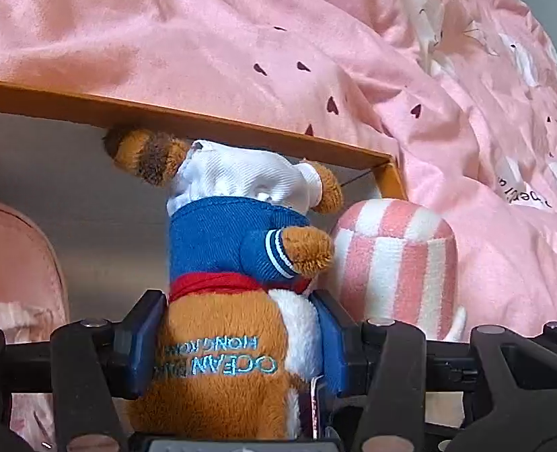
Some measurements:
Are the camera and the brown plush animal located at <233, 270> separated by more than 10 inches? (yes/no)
No.
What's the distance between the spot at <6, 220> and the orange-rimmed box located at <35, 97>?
~2.7 inches.
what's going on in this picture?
a gripper is holding an upside-down brown plush toy in a blue and white outfit over a box with an orange-brown rim, with a striped plush thing beside it and pink fabric behind.
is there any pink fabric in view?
yes, there's pink fabric with little dark marks on it behind the box.
